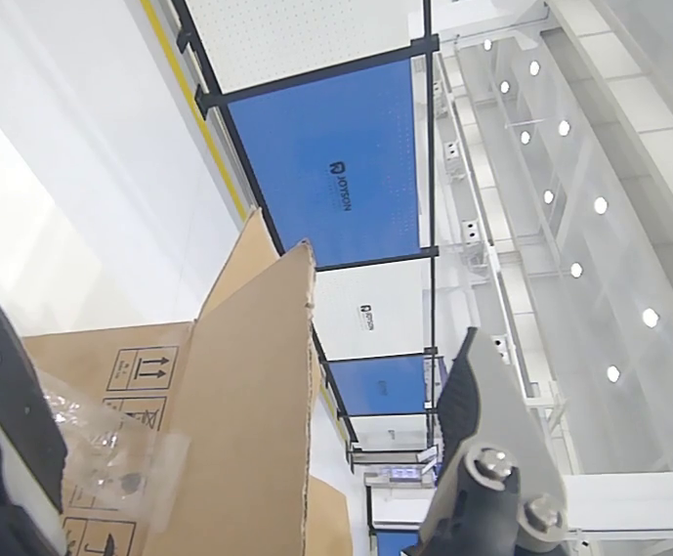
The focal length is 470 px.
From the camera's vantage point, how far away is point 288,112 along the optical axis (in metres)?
2.502

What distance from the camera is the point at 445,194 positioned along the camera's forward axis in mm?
9066

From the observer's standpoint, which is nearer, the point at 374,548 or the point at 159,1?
the point at 159,1

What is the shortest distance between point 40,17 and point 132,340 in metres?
1.401

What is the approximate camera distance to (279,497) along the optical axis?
164 mm

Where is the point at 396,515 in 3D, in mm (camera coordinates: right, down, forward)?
(983, 3843, 7599)

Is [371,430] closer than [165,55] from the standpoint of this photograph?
No

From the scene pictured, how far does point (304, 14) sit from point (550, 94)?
30.519 ft

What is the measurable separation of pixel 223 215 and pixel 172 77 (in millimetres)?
756

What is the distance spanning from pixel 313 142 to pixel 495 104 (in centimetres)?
900.0

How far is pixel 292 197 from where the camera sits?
2.964 metres

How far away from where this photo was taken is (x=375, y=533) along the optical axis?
7.792 metres

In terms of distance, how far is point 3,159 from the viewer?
343 mm

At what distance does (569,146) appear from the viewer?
9578 millimetres

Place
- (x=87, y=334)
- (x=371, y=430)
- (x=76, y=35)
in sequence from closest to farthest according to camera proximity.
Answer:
(x=87, y=334) < (x=76, y=35) < (x=371, y=430)

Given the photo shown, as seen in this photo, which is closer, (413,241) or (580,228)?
(413,241)

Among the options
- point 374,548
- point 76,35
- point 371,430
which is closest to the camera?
point 76,35

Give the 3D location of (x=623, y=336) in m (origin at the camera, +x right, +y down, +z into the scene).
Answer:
(4.592, 0.970, 8.373)

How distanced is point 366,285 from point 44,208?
10.955 ft

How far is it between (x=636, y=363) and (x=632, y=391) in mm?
537

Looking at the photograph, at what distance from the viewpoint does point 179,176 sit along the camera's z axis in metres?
2.051

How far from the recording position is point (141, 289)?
1.613m

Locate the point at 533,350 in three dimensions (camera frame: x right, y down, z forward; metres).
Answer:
(3.517, 1.330, 9.171)
